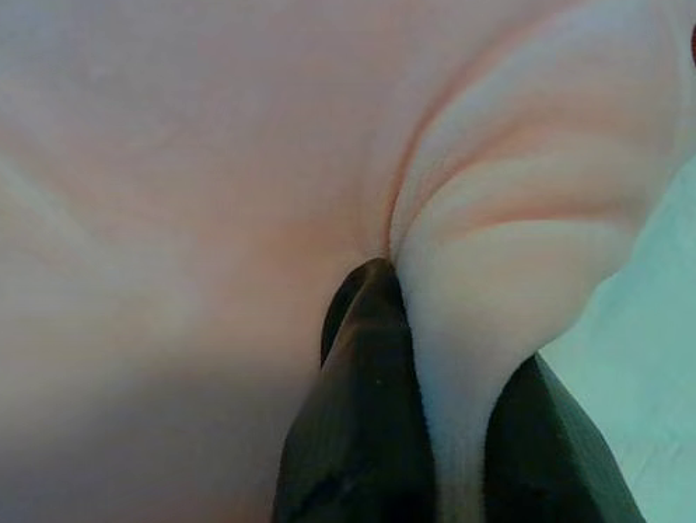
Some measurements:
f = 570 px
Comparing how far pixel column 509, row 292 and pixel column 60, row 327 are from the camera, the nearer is pixel column 509, row 292.
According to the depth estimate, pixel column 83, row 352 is 8.8 cm from the camera.
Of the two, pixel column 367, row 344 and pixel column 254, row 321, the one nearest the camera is pixel column 367, row 344.
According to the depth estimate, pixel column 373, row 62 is 8.9 cm from the camera.
